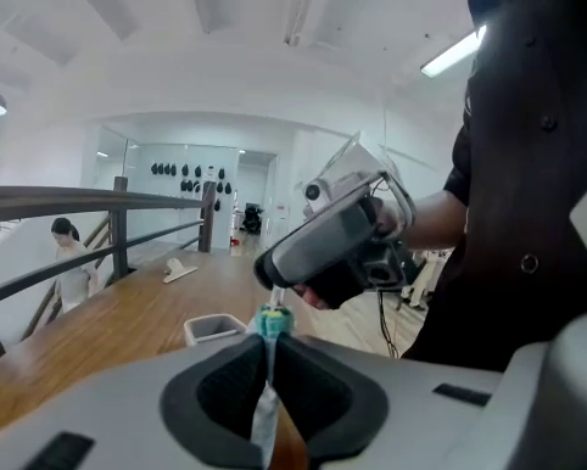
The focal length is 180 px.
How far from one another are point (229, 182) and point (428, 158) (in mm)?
3890

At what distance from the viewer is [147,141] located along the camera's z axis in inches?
126.75

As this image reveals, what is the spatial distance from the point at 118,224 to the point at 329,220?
854 millimetres

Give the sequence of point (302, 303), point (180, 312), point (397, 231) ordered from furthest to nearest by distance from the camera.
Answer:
point (302, 303), point (180, 312), point (397, 231)

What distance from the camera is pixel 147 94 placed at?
5.437 feet

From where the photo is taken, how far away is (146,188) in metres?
3.451

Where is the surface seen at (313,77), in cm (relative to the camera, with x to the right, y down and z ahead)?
(33.9, -216.2, 210.5)

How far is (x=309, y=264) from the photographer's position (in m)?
0.105

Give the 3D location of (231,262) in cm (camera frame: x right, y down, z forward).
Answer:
(-28.8, 12.9, 82.1)

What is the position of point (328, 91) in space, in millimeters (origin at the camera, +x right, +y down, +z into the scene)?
(526, -1957, 2180)

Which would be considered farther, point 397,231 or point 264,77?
point 264,77

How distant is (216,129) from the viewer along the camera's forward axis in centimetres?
341.2

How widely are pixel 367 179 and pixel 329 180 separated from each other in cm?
4.5

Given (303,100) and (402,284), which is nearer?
(402,284)

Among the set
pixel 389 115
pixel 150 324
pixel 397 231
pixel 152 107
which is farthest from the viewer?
pixel 389 115

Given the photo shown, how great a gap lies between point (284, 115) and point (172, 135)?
2.905 m

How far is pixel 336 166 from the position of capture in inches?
7.14

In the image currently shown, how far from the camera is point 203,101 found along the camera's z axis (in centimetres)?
186.5

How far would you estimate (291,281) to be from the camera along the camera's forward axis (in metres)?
0.101

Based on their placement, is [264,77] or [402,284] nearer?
[402,284]

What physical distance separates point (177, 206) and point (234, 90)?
1830 millimetres

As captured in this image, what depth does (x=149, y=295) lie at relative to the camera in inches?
15.66

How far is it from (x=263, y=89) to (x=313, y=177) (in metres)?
1.328
